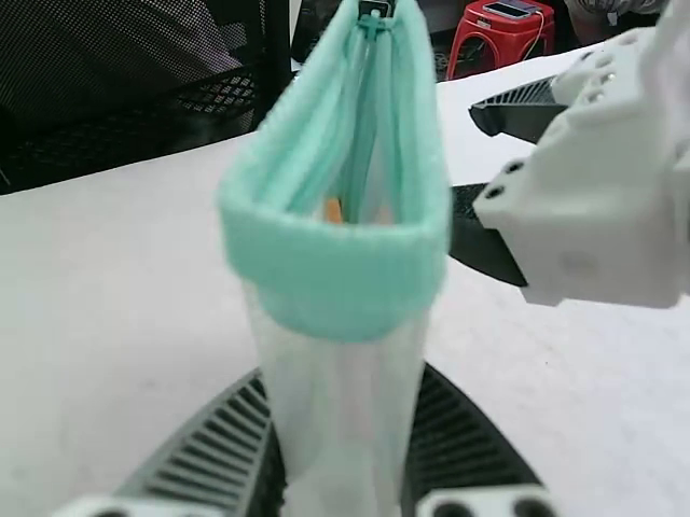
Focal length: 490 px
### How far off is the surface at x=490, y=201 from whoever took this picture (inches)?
5.4

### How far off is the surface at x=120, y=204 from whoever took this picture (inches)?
16.4

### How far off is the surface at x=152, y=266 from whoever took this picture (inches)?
14.1

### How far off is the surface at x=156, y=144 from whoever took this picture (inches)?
26.9

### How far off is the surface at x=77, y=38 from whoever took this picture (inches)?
22.7

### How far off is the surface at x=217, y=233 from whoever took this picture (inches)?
15.2

